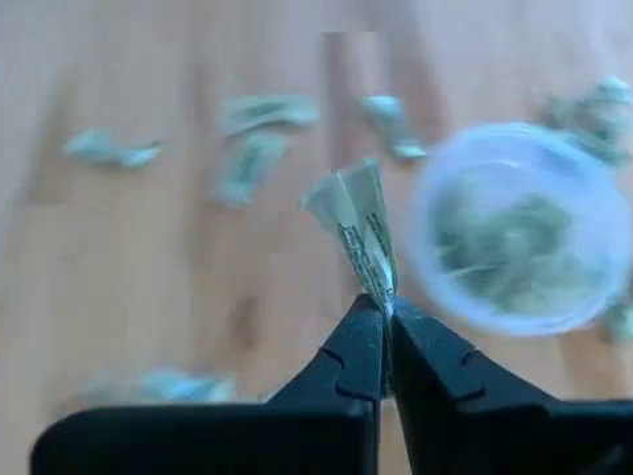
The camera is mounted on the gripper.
Question: How far off is the spot at pixel (161, 312) from whoever took this picture? Answer in centimetres.
Answer: 27.4

Question: Determine the distance from the spot at pixel (161, 312) to the spot at pixel (154, 396). Answer in centimetres.
Answer: 5.0

Question: In this picture, how far from the camera is the spot at pixel (572, 102)? Answer in centimetres.
Answer: 30.7

Question: Work out which of the spot at pixel (19, 267) and the spot at pixel (154, 396) is closer to the camera.
Answer: spot at pixel (154, 396)

Question: From this vantage point, how far off is the spot at pixel (468, 333)? Answer in centimetres.
Answer: 26.1

Question: Between the spot at pixel (156, 182) and the spot at pixel (343, 385), which is at greater depth?
Answer: spot at pixel (156, 182)

